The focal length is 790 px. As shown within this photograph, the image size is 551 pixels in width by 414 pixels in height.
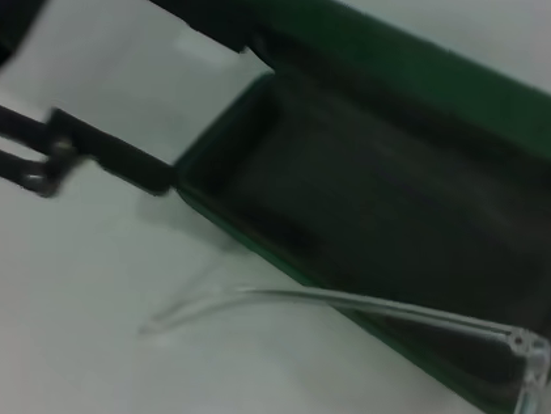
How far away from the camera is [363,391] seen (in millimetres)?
284

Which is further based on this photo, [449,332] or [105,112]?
[105,112]

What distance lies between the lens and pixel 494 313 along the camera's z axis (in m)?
0.275

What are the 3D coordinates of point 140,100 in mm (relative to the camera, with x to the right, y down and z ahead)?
(-64, -51, 381)

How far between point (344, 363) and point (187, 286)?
0.074 meters

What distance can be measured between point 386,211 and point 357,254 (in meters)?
0.021

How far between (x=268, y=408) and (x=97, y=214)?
4.81 inches

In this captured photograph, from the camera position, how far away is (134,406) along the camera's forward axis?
0.303 m

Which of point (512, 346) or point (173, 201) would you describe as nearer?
point (512, 346)

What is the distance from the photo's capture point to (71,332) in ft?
1.069

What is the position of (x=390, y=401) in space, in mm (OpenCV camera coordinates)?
(41, 69, 280)

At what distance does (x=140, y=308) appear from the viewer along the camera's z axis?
32.4 centimetres

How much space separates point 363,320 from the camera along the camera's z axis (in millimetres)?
288

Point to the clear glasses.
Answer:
(491, 360)

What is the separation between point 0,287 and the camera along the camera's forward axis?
0.345 m

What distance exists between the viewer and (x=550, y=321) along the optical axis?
268 millimetres

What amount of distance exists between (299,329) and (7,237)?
144mm
